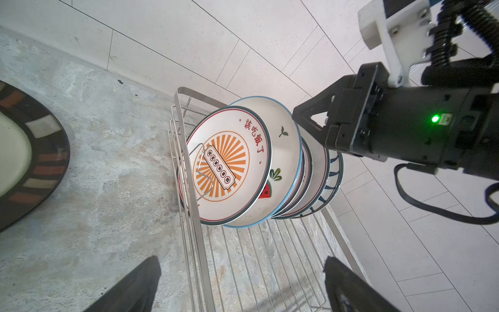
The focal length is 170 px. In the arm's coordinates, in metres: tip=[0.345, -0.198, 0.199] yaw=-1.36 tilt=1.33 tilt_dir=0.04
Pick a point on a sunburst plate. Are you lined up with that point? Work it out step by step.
Sunburst plate: pixel (227, 164)
Where the gripper would land if it went straight down: below the picture
Gap right in the picture ≈ 0.034 m
Gap up in the picture ≈ 0.170 m
Picture right, in the arm's axes = (cos(yaw), sin(yaw)) = (cos(-1.36), sin(-1.36)) = (0.209, -0.978)
Picture up, in the arm's axes = (-sin(yaw), cos(yaw)) = (0.978, 0.209)
Move = gap right × picture right + gap up × picture up = 0.034 × (0.209, -0.978) + 0.170 × (0.978, 0.209) = (0.173, 0.002) m
Goal = tip + move = (0.345, -0.198) + (0.173, 0.002) = (0.518, -0.196) m
Distance to move = √(0.173² + 0.002²) = 0.173 m
Lined up (within 0.02 m)? 0.173 ≥ 0.02, so no
